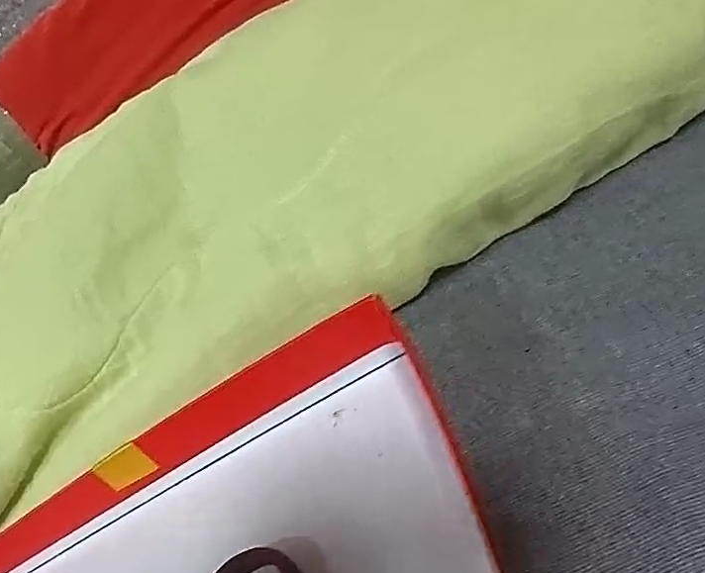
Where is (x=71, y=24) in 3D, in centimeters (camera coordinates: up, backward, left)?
(34.6, -64.5, 31.8)

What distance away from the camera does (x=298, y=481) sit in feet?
0.669

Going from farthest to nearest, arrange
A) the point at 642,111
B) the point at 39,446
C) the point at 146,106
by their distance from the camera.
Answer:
1. the point at 146,106
2. the point at 39,446
3. the point at 642,111

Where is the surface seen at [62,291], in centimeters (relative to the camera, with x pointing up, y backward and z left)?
(0.3, -28.1, 14.3)

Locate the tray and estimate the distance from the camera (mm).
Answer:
(243, 386), 221 mm

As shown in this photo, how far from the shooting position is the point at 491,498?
0.173m

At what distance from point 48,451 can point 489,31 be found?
0.285 metres

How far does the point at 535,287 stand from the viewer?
228 millimetres

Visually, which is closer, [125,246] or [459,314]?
[459,314]

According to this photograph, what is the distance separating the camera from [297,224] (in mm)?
248

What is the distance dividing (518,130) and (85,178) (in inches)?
9.10

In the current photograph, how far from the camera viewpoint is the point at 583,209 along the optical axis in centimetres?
24.8

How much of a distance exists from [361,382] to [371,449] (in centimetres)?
3.0

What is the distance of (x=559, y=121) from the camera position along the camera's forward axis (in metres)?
0.223

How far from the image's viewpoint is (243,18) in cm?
62.0

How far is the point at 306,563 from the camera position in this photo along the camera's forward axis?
6.99 inches

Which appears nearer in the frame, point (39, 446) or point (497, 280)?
point (497, 280)

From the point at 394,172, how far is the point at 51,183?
0.352m
